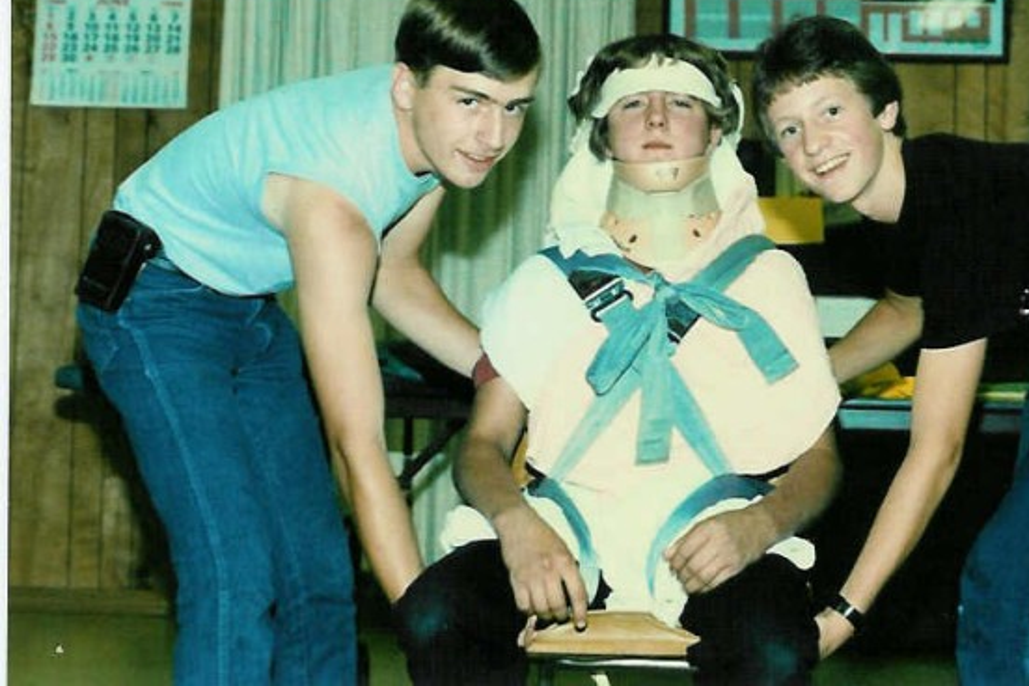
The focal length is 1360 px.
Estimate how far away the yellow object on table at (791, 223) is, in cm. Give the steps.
Endpoints: (763, 220), (824, 220)
True size: about 15.8 cm
Size in the image = 824 - 763 = 61 px
Distance = focal length * true size / size in the image = 1360 * 15.8 / 61 = 352.3 cm
